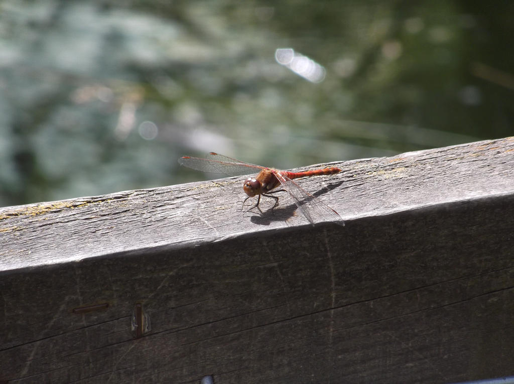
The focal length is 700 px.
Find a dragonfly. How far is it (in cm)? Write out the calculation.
Position in the image: (269, 183)
Opposite edges: (183, 156), (343, 221)
Apparent span = √((343 - 183)² + (221 - 156)²) = 173 px
True span ≈ 5.4 cm
Distance = focal length · true span / apparent span = 700 · 5.4 / 173 = 21.8 cm
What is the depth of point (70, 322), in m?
0.153
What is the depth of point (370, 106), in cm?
30.1
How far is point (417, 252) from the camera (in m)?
0.161
